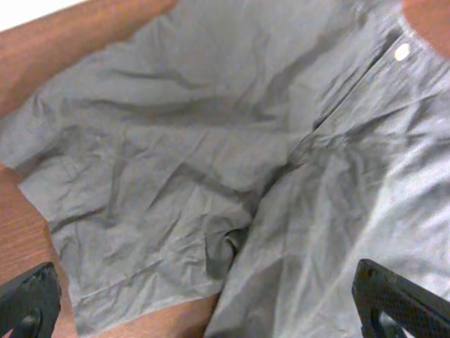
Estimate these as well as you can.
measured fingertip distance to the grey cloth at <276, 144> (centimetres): 28.6
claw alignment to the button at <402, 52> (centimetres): right: 24.5 / up: 3.8
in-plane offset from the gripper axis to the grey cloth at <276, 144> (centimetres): right: 8.0 / down: 6.0
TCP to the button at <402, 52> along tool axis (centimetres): 33.9
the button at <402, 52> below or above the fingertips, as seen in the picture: above
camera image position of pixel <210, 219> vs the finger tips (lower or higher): higher
